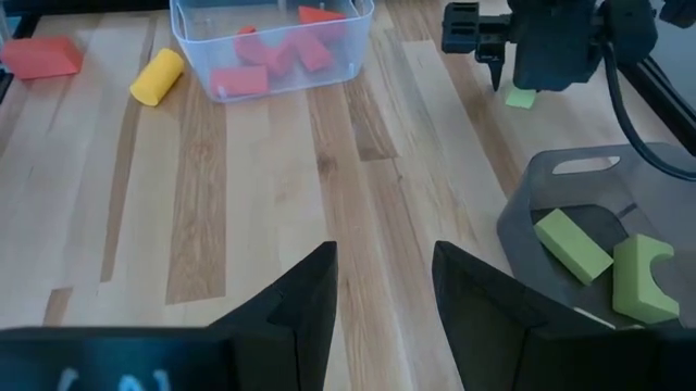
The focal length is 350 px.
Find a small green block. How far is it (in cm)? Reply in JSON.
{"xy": [520, 98], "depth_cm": 40.3}
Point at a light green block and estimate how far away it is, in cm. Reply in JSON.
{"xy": [567, 240], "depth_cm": 29.9}
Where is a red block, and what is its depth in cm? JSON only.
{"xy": [37, 58], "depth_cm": 37.4}
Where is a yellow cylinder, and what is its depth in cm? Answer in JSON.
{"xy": [158, 76], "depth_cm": 37.2}
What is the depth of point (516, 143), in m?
0.375
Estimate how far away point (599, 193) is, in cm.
32.1
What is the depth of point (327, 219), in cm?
31.7
